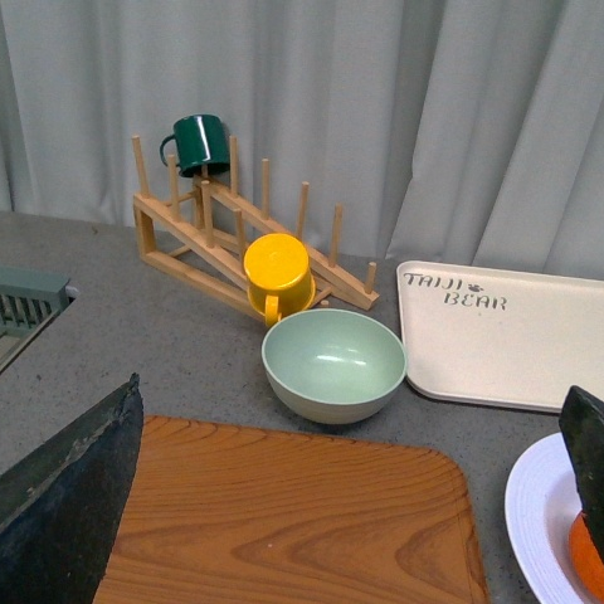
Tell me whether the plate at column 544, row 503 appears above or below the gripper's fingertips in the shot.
In the shot, the plate at column 544, row 503 is below the gripper's fingertips.
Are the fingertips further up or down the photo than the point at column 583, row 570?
The fingertips are further up in the photo.
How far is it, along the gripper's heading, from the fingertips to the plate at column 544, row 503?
The plate at column 544, row 503 is 178mm ahead.
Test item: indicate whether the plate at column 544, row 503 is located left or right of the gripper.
Right, I think.
